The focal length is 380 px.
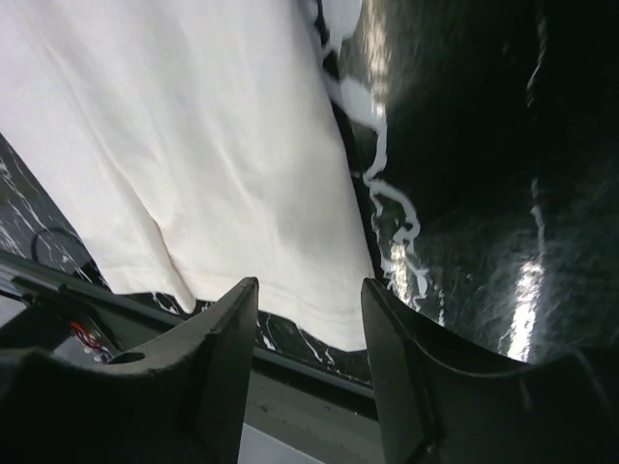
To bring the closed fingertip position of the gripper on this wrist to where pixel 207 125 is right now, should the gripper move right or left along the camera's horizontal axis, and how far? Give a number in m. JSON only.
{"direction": "left", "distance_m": 0.042}

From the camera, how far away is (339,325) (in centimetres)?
18.6

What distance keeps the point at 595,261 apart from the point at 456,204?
0.148 feet

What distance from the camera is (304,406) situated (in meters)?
0.302

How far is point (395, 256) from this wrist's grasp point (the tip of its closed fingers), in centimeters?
3.8

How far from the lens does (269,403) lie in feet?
1.100

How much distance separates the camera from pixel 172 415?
6.0cm

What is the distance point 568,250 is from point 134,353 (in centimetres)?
12.6

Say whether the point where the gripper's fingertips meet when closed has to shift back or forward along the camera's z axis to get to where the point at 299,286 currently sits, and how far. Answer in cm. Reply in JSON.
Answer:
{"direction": "forward", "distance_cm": 3.7}

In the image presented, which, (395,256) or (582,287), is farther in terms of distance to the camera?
(395,256)

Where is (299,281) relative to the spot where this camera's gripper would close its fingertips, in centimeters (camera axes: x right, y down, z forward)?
(-0.5, 0.3, 3.5)

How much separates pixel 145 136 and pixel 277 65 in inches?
3.48

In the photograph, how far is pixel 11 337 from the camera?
434 millimetres

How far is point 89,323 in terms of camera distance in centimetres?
45.0

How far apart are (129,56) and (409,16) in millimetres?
118

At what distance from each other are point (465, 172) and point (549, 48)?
0.040 meters

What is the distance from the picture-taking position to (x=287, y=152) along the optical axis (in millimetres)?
146

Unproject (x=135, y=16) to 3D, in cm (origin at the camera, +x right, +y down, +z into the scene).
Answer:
(-6.7, -8.3, 14.2)

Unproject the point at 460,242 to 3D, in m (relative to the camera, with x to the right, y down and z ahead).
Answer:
(0.053, 0.002, 0.137)

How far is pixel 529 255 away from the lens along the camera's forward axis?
0.126m

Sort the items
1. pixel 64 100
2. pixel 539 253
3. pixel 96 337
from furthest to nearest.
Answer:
1. pixel 96 337
2. pixel 64 100
3. pixel 539 253

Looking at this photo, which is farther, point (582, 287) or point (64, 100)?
point (64, 100)

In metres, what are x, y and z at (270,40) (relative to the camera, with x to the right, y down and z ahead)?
(-0.014, -0.063, 0.121)

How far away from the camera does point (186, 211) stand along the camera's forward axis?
19.9 cm

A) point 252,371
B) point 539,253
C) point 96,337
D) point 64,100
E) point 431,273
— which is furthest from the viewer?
point 96,337

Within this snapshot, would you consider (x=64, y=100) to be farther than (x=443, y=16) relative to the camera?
Yes
